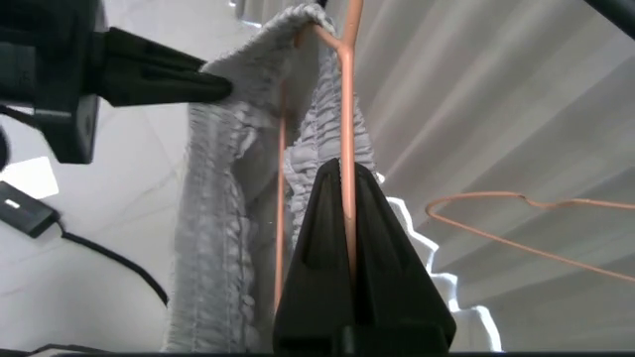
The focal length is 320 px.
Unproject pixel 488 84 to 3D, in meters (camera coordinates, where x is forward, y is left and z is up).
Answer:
(0.959, -0.532, 0.280)

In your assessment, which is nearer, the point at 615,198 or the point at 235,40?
the point at 615,198

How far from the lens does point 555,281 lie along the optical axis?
0.97 meters

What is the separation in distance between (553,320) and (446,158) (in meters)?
0.63

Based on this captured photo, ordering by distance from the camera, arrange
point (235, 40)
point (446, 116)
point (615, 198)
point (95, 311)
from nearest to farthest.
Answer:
point (615, 198) → point (95, 311) → point (446, 116) → point (235, 40)

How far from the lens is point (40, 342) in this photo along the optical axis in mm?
855

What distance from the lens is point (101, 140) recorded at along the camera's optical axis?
1268 millimetres

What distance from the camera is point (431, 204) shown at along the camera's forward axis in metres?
1.23

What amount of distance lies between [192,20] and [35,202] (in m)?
1.25

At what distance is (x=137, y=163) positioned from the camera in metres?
1.26

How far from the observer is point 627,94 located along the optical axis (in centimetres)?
70.6

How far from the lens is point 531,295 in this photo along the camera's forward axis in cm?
105.0

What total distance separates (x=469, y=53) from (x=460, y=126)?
0.776 ft

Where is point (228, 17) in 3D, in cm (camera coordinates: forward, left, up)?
(187.7, 49.6, 94.2)

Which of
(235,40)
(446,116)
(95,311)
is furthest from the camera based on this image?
(235,40)

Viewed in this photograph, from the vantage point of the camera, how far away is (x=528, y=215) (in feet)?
3.20

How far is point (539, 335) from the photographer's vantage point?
42.32 inches

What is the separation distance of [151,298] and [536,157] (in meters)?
1.24

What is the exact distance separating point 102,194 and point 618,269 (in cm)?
159.9

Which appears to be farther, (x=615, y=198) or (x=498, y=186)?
(x=498, y=186)

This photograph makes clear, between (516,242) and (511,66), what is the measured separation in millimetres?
554

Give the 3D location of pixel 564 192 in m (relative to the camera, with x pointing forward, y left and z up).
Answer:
(0.874, -0.699, -0.044)

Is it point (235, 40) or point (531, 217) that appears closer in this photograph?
point (531, 217)
